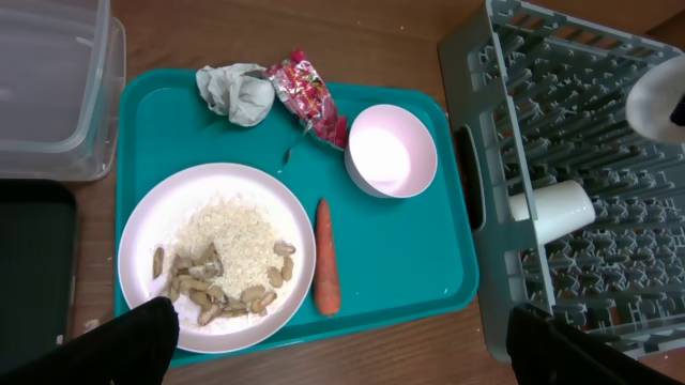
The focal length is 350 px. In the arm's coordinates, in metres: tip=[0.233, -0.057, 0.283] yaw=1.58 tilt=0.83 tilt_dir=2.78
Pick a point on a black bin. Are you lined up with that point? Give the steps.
Black bin: pixel (31, 266)
Going straight down, the gripper lands at: (236, 303)
Gap right in the picture ≈ -0.178 m
Gap up in the picture ≈ 0.030 m
Picture right, in the arm's axes = (cos(yaw), sin(yaw)) = (cos(1.58), sin(1.58)) = (-0.009, 1.000)
Picture up, in the arm's axes = (-sin(yaw), cos(yaw)) = (-1.000, -0.009)
Move = gap right · picture right + gap up · picture up = -0.178 · (-0.009, 1.000) + 0.030 · (-1.000, -0.009) = (-0.028, -0.178) m
Goal = tip + move = (0.233, -0.057) + (-0.028, -0.178) = (0.205, -0.235) m
Length of the move = √((-0.028)² + (-0.178)²) = 0.180 m
Lined up (within 0.02 m)? 0.180 ≥ 0.02, so no
